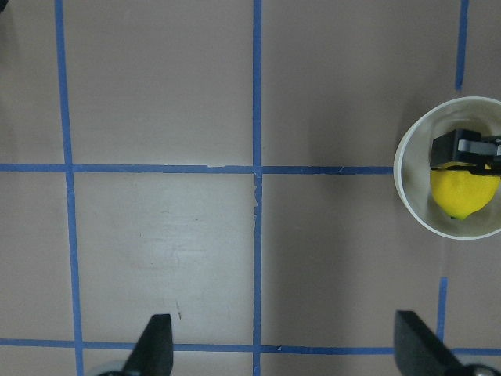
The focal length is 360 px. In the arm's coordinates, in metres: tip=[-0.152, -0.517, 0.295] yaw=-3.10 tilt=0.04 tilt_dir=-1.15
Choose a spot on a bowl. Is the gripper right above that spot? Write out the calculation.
Bowl: pixel (477, 113)
Where the gripper would land: (267, 215)
Error right in the picture ≈ 0.240 m
Error up in the picture ≈ 0.119 m
Picture right, in the arm's axes = (cos(yaw), sin(yaw)) = (cos(-3.10), sin(-3.10)) = (-0.999, -0.042)
Picture up, in the arm's axes = (-sin(yaw), cos(yaw)) = (0.042, -0.999)
Move = error right × picture right + error up × picture up = 0.240 × (-0.999, -0.042) + 0.119 × (0.042, -0.999) = (-0.235, -0.129) m
Goal = tip + move = (-0.152, -0.517) + (-0.235, -0.129) = (-0.387, -0.646) m
Distance to move = √((-0.235)² + (-0.129)²) = 0.268 m
Lined up (within 0.02 m)? 0.268 ≥ 0.02, so no
